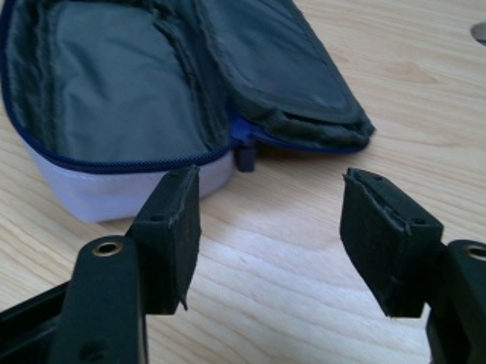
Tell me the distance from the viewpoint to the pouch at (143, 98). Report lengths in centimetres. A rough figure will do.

22 cm.

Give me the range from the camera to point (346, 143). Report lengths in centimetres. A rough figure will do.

18 cm.

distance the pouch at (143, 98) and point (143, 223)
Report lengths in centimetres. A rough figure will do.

16 cm.

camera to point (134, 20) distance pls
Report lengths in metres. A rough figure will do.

0.27 m.

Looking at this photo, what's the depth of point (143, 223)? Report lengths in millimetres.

72 mm.

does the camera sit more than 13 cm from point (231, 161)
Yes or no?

Yes.

